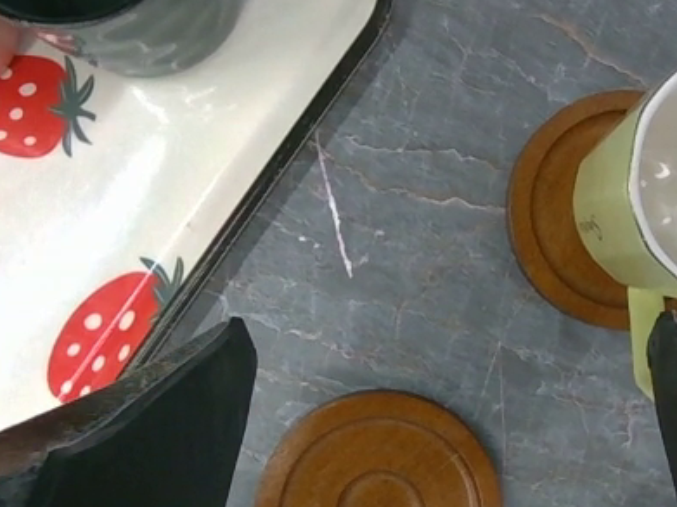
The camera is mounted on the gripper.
Is the spot at (324, 303) in excess of 80 cm from the lens? Answer yes or no.
Answer: no
Estimate how far from the lens the spot at (63, 170) is. [cm] Answer in a sentence.
Answer: It's roughly 35.6 cm from the lens.
How far does the spot at (388, 308) lie from the point of view of this shot? [cm] Tell me briefly.
Answer: Approximately 34.4 cm.
Quick one: depth of the spot at (49, 367)? [cm] Tell me briefly.
Answer: Roughly 35.3 cm from the viewpoint.
